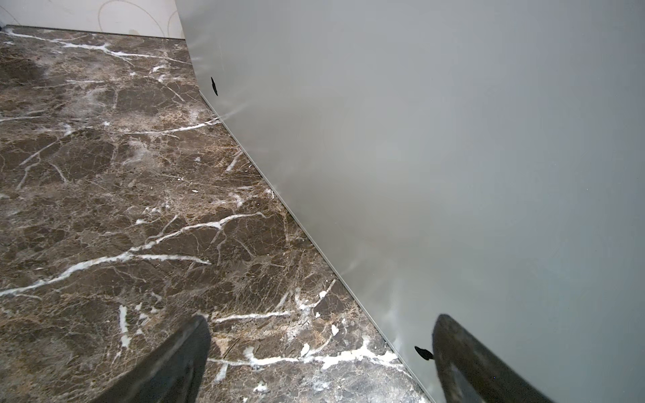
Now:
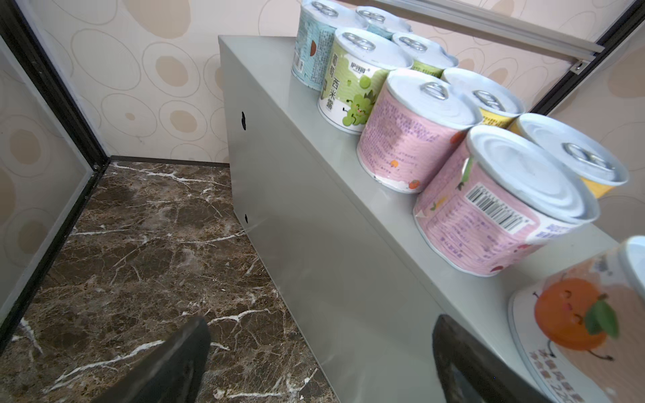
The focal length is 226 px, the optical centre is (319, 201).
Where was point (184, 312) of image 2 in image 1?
[139, 220]
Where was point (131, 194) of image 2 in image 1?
[40, 71]
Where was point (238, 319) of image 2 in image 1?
[220, 226]
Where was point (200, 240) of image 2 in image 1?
[154, 130]
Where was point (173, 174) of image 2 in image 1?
[105, 47]
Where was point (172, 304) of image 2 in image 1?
[120, 211]
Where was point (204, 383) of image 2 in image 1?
[177, 307]
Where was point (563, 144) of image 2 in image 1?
out of view
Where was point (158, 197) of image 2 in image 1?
[84, 76]
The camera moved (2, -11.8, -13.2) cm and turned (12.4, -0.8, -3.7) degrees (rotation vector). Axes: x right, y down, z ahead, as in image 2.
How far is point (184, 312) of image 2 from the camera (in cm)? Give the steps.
In image 1: (139, 220)
Lens distortion: small, but non-square pixels can throw off triangulation
Estimated depth ≈ 40.2 cm
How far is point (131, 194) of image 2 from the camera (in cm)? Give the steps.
In image 1: (40, 71)
Lens distortion: small, but non-square pixels can throw off triangulation
Estimated depth ≈ 51.3 cm
